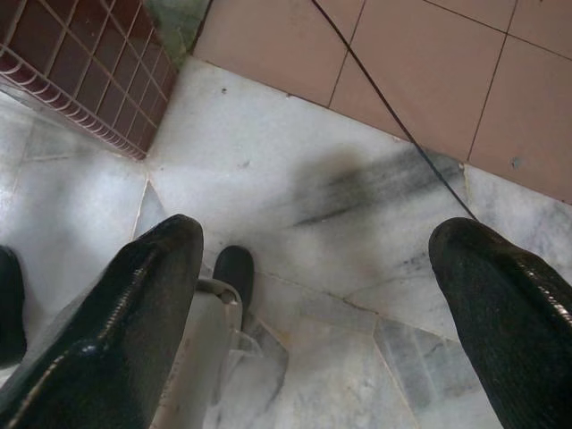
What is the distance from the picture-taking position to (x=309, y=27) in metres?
0.683

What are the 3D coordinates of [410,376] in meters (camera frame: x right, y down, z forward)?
(0.230, 0.306, 0.664)

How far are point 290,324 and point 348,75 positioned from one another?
0.480m

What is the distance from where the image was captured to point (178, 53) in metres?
0.653

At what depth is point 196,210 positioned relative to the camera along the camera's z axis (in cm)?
65.1

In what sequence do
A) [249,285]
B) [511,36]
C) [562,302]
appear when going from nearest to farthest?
[562,302]
[249,285]
[511,36]

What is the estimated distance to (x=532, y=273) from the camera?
2.67 inches

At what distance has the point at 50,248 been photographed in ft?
2.061

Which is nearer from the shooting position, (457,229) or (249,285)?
(457,229)

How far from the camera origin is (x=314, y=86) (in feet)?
2.243

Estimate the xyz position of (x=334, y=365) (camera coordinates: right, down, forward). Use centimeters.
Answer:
(8.8, 28.1, 65.2)

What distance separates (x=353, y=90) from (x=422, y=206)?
0.257 metres

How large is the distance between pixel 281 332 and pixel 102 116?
1.475 feet

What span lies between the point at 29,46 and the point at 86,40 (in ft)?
0.268

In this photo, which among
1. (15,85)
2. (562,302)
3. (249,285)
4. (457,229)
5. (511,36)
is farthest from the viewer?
(511,36)

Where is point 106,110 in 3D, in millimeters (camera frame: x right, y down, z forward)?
(-237, -133, 473)

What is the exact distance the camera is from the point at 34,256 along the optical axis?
2.054 feet

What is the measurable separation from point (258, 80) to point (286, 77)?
0.174 feet

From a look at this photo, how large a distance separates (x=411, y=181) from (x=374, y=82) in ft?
0.672

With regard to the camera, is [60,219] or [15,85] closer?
[15,85]

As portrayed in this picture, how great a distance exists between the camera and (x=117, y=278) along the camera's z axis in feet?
0.214

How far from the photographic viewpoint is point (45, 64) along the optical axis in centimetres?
34.0

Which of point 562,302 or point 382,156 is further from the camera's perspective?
point 382,156
